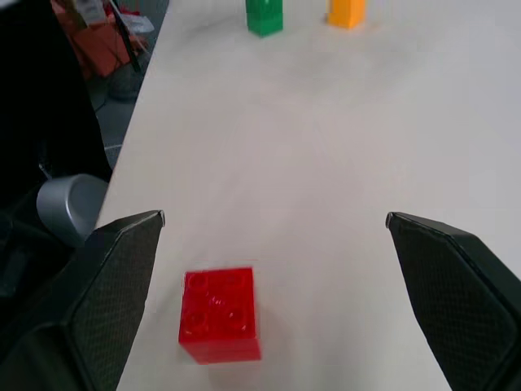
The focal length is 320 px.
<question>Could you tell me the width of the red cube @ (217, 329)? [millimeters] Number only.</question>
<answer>29</answer>
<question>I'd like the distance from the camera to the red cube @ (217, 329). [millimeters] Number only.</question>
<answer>121</answer>
